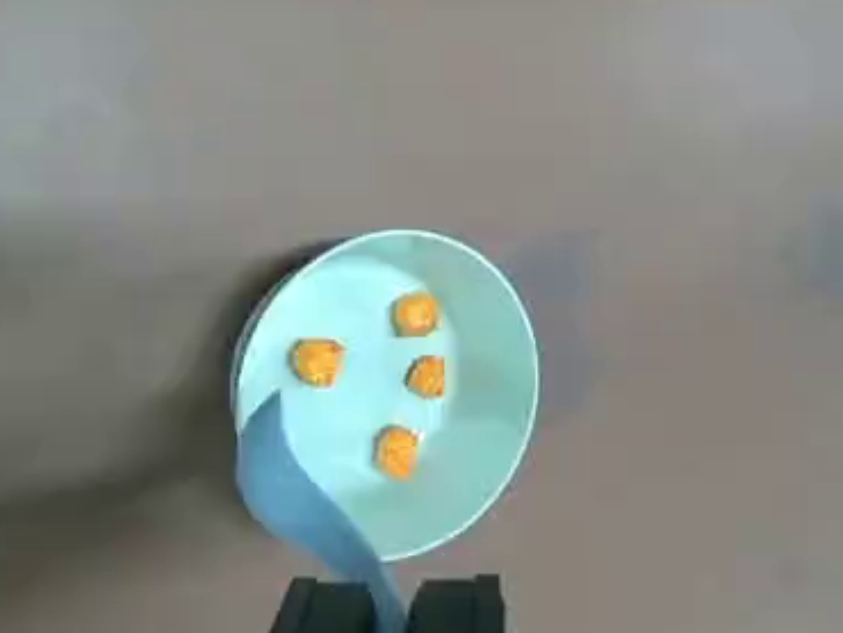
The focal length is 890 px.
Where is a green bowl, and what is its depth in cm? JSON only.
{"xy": [340, 297], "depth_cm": 34.0}
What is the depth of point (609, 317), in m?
0.418
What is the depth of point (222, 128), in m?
0.312
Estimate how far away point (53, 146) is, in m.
0.286
